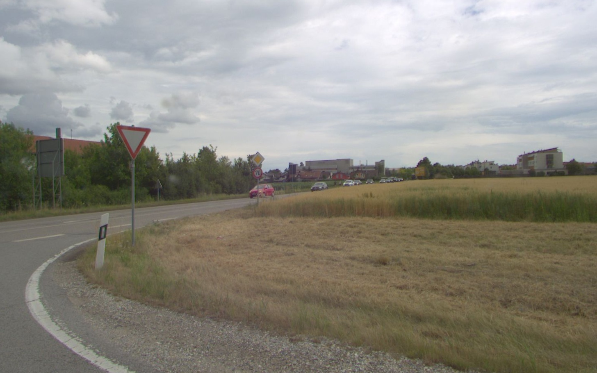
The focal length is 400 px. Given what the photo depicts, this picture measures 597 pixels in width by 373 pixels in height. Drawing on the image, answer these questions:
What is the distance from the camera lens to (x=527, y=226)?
13.5 metres

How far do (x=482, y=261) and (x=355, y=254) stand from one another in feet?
7.81

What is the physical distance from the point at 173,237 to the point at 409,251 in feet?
20.2

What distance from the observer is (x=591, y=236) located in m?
11.1

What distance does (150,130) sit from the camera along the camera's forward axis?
9267 millimetres

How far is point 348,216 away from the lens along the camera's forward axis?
54.5 feet

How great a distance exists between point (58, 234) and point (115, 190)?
3031 cm

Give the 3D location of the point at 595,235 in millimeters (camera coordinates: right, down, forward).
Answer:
(7883, 1258, 11393)

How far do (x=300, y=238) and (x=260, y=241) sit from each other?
121 cm

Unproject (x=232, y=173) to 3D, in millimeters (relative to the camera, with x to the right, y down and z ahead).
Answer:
(-10499, -1898, 62661)

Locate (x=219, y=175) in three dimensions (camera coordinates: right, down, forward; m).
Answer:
(-11.82, -1.62, 59.04)

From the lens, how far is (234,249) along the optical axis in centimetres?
955

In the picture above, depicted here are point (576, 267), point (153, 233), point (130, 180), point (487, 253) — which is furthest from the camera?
point (130, 180)

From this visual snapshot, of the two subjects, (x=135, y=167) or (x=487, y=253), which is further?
(x=135, y=167)

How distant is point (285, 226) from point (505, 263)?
7.60 m

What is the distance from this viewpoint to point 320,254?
8.76 meters

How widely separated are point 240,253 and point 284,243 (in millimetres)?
1475

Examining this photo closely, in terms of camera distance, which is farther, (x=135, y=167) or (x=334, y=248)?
(x=135, y=167)

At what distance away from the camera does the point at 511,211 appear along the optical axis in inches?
624

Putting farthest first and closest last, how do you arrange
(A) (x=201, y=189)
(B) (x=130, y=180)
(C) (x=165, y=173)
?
(A) (x=201, y=189) → (C) (x=165, y=173) → (B) (x=130, y=180)

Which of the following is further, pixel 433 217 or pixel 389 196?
pixel 389 196

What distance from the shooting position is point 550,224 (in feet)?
45.6

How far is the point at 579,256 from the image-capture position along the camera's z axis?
901cm
